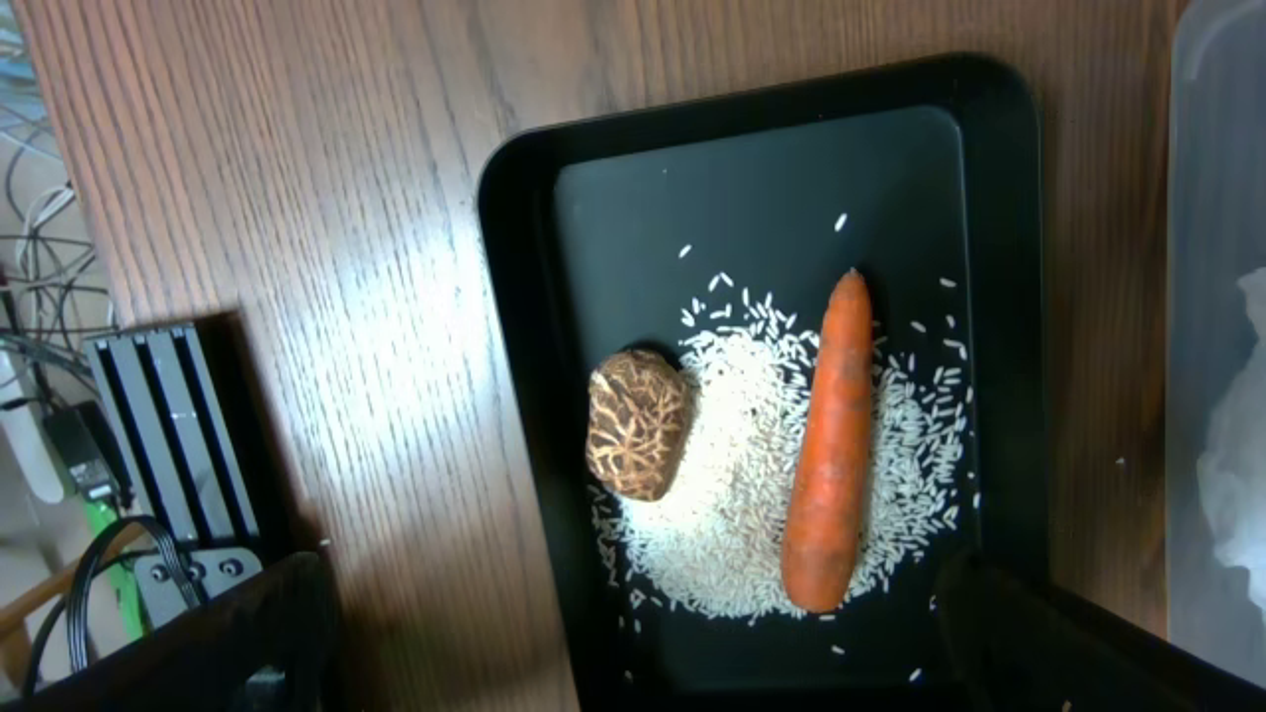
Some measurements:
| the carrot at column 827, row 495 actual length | 13 cm |
